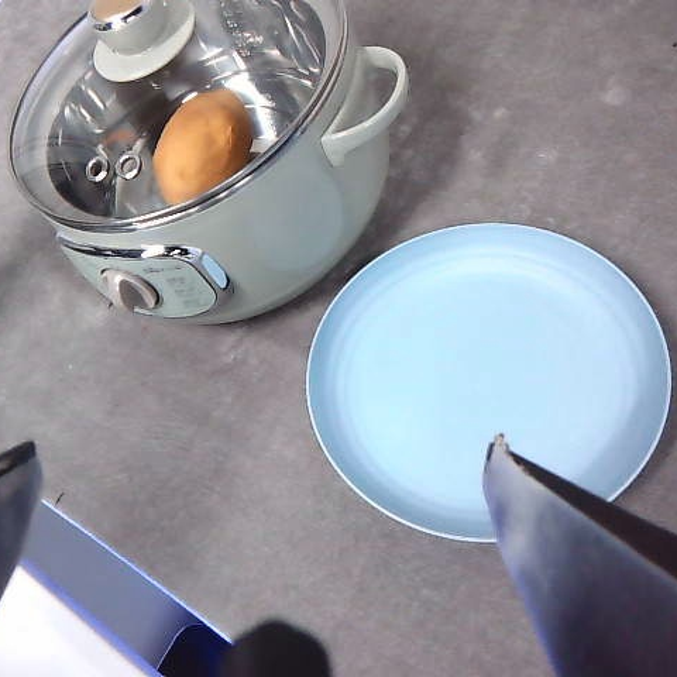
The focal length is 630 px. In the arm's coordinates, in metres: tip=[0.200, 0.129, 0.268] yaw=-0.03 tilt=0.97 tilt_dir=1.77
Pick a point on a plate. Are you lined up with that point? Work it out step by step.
Plate: pixel (490, 373)
Spot straight below the gripper: (410, 630)
Gap right in the picture ≈ 0.065 m
Gap up in the picture ≈ 0.138 m
Picture right, in the arm's axes = (cos(yaw), sin(yaw)) = (cos(-0.03), sin(-0.03)) = (1.000, -0.030)
Picture up, in the arm's axes = (-sin(yaw), cos(yaw)) = (0.030, 1.000)
Move = gap right * picture right + gap up * picture up = 0.065 * (1.000, -0.030) + 0.138 * (0.030, 1.000) = (0.069, 0.136) m
Target = tip + move = (0.200, 0.129) + (0.069, 0.136) = (0.269, 0.265) m
Length of the move = sqrt(0.069^2 + 0.136^2) = 0.153 m
Lined up (within 0.02 m)? 0.153 >= 0.02, so no
